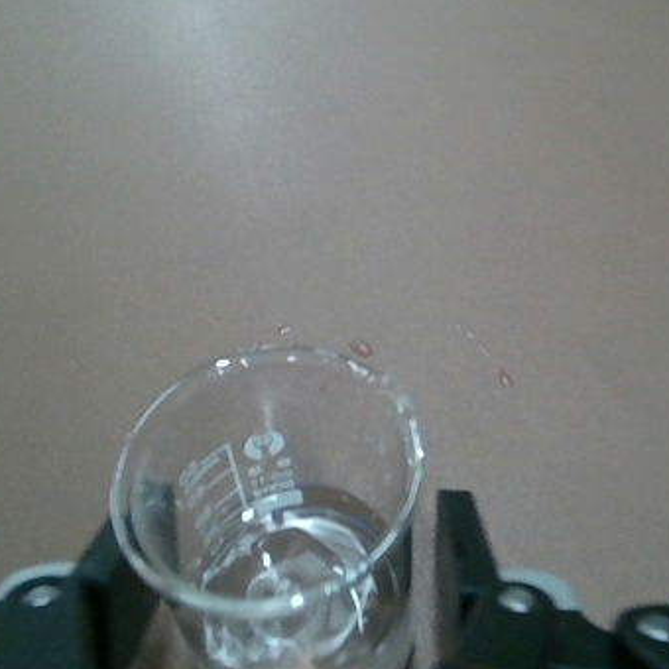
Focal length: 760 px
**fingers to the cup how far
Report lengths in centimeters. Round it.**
3 centimetres

